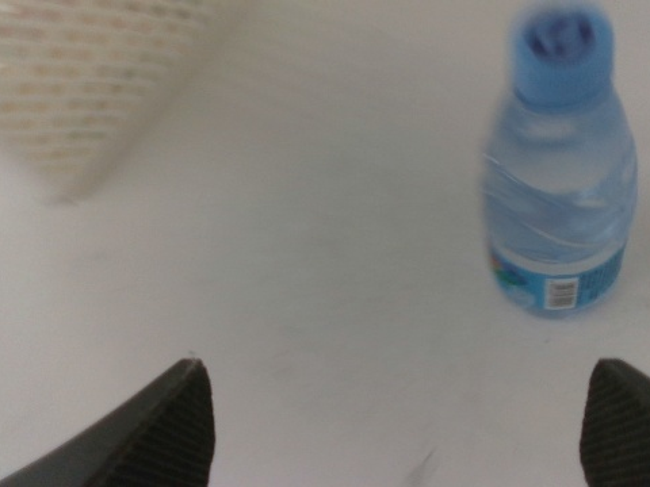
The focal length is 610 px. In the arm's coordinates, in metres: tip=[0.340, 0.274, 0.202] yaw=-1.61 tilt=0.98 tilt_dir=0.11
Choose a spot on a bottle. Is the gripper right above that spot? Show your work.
Bottle: at (559, 176)
Where the gripper would land: below the image
Error right in the image ~ 0.052 m
Error up in the image ~ 0.107 m
Image right, in the arm's axes = (cos(yaw), sin(yaw)) = (cos(-1.61), sin(-1.61)) = (-0.039, -0.999)
Image up, in the arm's axes = (-sin(yaw), cos(yaw)) = (0.999, -0.039)
Move = error right * image right + error up * image up = 0.052 * (-0.039, -0.999) + 0.107 * (0.999, -0.039) = (0.105, -0.056) m
New position = tip + move = (0.340, 0.274) + (0.105, -0.056) = (0.445, 0.218) m
Distance to move = sqrt(0.105**2 + (-0.056)**2) = 0.119 m
Lined up (within 0.02 m)? 0.119 >= 0.02, so no
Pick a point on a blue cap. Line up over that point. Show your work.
Blue cap: at (562, 34)
Where the gripper would land: below the image
Error right in the image ~ 0.053 m
Error up in the image ~ 0.121 m
Image right, in the arm's axes = (cos(yaw), sin(yaw)) = (cos(-1.61), sin(-1.61)) = (-0.039, -0.999)
Image up, in the arm's axes = (-sin(yaw), cos(yaw)) = (0.999, -0.039)
Move = error right * image right + error up * image up = 0.053 * (-0.039, -0.999) + 0.121 * (0.999, -0.039) = (0.119, -0.058) m
New position = tip + move = (0.340, 0.274) + (0.119, -0.058) = (0.459, 0.216) m
Distance to move = sqrt(0.119**2 + (-0.058)**2) = 0.132 m
Lined up before moving (within 0.02 m)? 0.132 >= 0.02, so no
